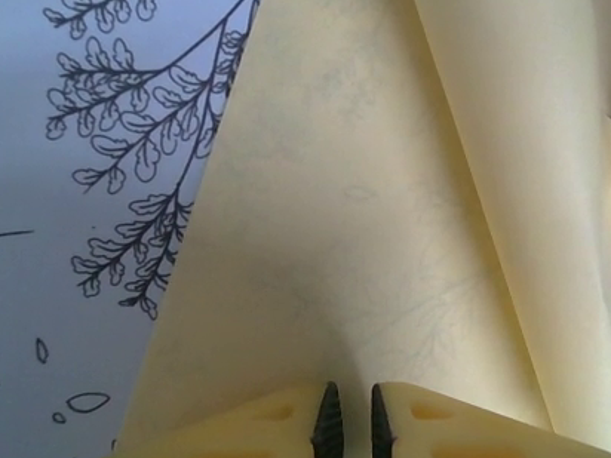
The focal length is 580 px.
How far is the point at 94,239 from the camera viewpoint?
82 millimetres

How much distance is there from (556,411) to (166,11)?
3.89 inches

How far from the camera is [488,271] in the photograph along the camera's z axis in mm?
104

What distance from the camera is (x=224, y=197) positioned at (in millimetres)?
87

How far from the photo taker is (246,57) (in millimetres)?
86

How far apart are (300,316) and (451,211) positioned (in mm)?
32

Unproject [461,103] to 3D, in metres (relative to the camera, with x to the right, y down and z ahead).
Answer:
(0.027, -0.022, 0.096)

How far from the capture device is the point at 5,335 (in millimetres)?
80

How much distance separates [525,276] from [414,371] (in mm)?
26

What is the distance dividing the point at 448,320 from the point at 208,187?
48mm

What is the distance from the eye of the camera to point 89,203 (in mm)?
82

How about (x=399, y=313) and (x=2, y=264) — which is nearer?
(x=2, y=264)

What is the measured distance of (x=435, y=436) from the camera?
0.071 m

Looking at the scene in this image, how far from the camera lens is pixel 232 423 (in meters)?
0.077

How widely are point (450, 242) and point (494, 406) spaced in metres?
0.033

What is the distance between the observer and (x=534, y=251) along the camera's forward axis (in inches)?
3.98

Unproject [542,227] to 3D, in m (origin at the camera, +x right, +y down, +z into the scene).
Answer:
(0.042, 0.000, 0.100)

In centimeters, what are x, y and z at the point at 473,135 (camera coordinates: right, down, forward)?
(2.9, -1.6, 9.7)

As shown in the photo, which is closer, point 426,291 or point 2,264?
point 2,264

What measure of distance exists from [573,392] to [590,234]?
30mm
